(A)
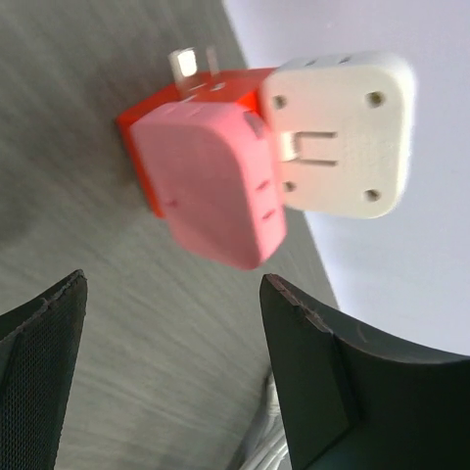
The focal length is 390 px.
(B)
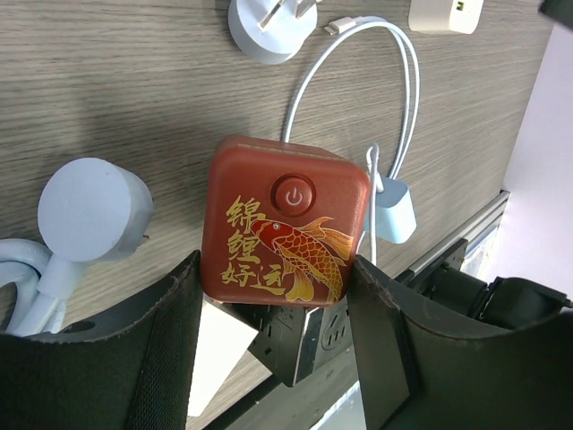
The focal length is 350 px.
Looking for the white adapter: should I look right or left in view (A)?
right
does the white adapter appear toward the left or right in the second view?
right
